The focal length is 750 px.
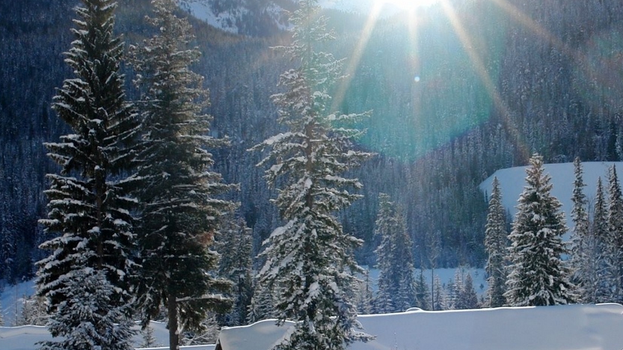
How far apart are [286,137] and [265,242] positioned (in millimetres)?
4803

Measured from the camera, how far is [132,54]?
108ft

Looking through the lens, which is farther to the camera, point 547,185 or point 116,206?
point 547,185

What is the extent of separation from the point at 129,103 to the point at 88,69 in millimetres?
1986

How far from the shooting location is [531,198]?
4668cm

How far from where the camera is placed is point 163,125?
108 ft

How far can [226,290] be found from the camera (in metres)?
33.3

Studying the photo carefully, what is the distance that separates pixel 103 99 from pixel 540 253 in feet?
93.3

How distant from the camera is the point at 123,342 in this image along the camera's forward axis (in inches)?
1115

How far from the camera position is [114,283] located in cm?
3080

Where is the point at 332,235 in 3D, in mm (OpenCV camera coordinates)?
(906, 2519, 31162)

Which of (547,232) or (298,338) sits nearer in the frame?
(298,338)

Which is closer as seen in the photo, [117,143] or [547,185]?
[117,143]

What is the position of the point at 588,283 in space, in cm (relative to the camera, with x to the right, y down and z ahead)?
(2589, 1014, 6712)

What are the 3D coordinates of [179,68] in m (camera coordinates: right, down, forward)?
(-5.41, -4.40, 33.46)

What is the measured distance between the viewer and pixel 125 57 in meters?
32.7

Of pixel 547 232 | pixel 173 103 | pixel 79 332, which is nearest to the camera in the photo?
pixel 79 332

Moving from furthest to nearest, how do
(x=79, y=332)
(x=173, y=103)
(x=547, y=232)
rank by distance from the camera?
(x=547, y=232)
(x=173, y=103)
(x=79, y=332)

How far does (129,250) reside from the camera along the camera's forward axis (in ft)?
102

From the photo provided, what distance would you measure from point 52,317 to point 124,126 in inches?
320

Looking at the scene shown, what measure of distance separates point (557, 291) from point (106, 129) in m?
29.3

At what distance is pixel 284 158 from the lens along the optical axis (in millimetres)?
32383

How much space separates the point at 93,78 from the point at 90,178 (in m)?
4.23
